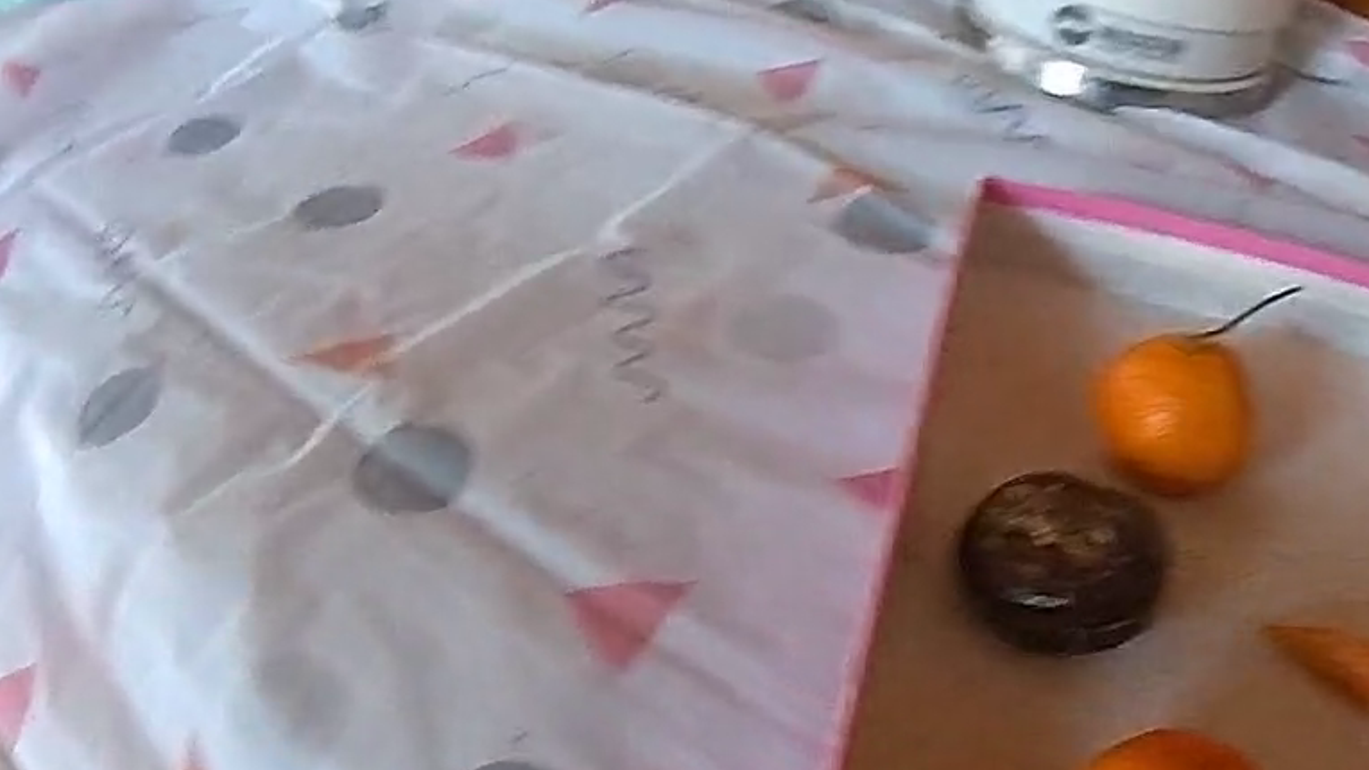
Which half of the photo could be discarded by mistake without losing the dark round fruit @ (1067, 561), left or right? left
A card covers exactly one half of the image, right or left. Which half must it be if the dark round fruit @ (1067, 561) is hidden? right
